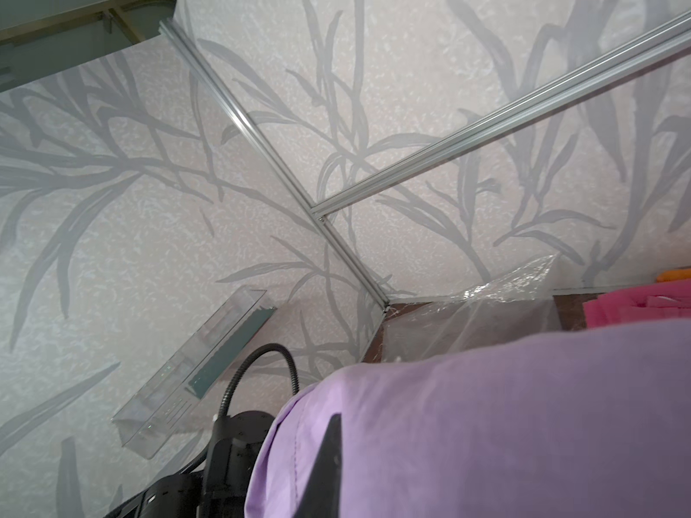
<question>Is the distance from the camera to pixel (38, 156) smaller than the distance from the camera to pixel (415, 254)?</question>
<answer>yes</answer>
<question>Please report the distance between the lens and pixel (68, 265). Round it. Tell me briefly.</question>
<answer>Depth: 58 cm.</answer>
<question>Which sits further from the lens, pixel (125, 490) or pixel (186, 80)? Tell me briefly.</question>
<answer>The farther one is pixel (186, 80).</answer>
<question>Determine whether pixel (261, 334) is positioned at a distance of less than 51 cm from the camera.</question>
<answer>no</answer>
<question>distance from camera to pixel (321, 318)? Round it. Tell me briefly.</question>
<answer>Approximately 90 cm.</answer>
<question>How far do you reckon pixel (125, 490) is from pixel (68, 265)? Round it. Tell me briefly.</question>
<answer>The distance is about 42 cm.</answer>
